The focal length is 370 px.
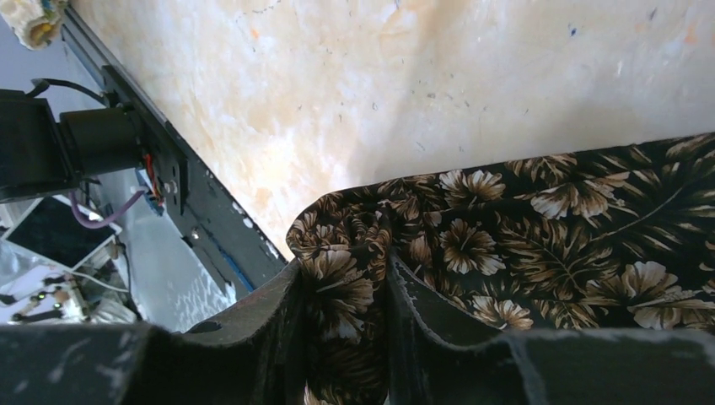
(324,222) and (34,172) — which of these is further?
(34,172)

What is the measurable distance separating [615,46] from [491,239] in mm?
64

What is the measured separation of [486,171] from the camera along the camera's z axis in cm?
12.2

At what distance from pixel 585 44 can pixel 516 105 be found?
2.4 centimetres

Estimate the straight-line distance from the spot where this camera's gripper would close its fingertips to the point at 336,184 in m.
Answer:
0.05

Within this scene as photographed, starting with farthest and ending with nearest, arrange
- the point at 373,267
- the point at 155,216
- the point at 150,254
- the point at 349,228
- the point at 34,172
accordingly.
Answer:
the point at 150,254, the point at 155,216, the point at 34,172, the point at 349,228, the point at 373,267

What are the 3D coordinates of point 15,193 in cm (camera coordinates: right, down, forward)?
(-27.4, -0.9, 28.8)

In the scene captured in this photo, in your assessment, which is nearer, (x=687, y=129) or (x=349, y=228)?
(x=687, y=129)

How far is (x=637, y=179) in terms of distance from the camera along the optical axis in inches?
3.67

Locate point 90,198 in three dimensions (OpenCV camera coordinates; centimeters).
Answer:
(-50.3, -1.2, 67.9)

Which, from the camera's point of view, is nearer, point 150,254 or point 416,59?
point 416,59

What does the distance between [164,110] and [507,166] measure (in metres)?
0.32

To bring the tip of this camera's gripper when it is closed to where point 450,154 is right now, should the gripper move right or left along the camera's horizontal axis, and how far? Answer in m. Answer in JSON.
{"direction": "right", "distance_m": 0.038}

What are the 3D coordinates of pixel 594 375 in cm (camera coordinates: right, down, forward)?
(2.0, 1.5, 3.1)

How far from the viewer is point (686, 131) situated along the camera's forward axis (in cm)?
8.7

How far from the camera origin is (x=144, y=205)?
47.8 centimetres

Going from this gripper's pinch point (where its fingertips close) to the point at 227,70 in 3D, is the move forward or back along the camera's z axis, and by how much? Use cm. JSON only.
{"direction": "forward", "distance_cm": 8.3}

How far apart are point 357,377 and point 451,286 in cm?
4.8

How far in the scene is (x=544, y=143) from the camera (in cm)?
11.1

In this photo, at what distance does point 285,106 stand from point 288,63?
0.02 metres

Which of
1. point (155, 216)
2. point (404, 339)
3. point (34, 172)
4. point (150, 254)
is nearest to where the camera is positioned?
point (404, 339)

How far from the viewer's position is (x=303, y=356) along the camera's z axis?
110 millimetres

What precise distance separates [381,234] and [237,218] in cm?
18.8

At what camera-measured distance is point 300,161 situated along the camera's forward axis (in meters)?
0.20

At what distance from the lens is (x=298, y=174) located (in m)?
0.21

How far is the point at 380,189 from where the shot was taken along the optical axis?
0.489ft

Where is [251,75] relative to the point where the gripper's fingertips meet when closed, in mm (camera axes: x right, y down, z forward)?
(-59, -97, 65)
